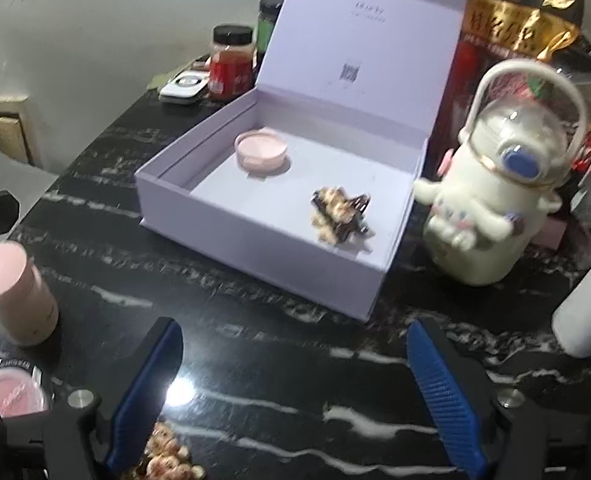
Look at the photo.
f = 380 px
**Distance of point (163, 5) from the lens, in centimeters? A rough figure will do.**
56 cm

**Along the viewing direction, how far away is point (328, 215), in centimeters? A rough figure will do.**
33 cm

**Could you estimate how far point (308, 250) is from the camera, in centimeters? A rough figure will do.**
27 cm

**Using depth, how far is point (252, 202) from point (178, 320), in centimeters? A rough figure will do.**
15 cm

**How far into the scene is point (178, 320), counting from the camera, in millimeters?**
273 mm

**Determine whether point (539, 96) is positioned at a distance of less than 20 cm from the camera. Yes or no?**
No

